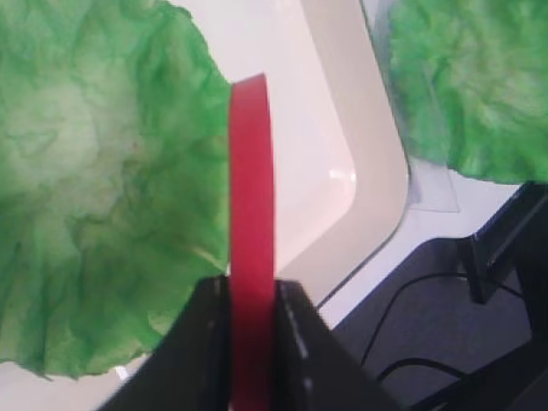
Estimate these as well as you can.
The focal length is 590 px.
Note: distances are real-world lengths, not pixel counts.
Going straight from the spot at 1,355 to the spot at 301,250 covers 142 mm.
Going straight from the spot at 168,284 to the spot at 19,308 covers 49 mm.
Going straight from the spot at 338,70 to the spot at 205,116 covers 91 mm.
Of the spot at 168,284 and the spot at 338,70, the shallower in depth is the spot at 168,284.
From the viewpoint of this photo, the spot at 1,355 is 165 mm away.
